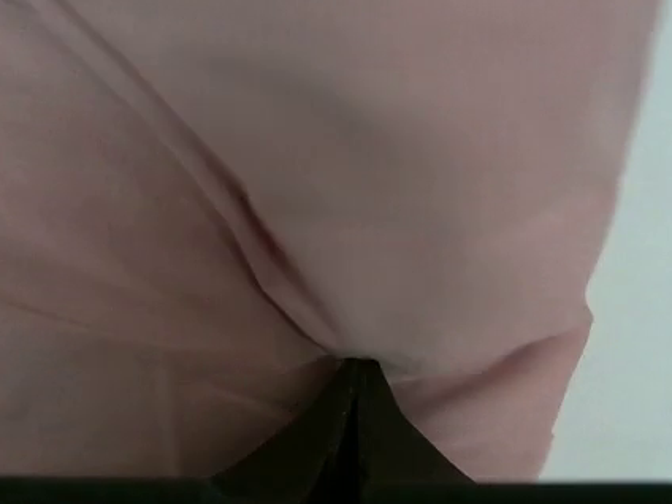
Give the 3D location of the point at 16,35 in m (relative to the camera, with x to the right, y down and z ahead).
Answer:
(-0.061, -0.041, 0.127)

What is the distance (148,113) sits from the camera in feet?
0.442

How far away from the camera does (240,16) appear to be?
5.09 inches

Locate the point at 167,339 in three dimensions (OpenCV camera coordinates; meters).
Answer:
(-0.039, 0.021, 0.148)

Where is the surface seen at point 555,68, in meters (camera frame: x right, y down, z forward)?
(0.052, -0.043, 0.146)

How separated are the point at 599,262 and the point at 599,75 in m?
0.051

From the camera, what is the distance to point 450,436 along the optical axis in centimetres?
17.1

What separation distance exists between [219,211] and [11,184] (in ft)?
0.136

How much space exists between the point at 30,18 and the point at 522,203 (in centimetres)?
11.3

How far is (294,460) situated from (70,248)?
0.079 meters

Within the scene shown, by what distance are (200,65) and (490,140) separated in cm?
6.6

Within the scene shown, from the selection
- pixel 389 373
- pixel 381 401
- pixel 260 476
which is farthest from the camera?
pixel 389 373

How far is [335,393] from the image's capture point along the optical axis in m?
0.120

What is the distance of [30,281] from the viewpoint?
0.138 metres

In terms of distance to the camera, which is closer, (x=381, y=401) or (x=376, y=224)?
(x=381, y=401)

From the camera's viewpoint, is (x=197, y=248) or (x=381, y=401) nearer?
(x=381, y=401)

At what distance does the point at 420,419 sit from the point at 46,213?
104mm

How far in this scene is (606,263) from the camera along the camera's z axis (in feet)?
0.561

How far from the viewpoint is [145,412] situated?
0.505ft

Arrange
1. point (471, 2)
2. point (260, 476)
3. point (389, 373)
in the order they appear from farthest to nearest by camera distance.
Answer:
1. point (389, 373)
2. point (471, 2)
3. point (260, 476)

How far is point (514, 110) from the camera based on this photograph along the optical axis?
146 mm

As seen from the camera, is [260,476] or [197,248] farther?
[197,248]

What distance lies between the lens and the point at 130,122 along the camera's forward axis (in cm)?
13.7
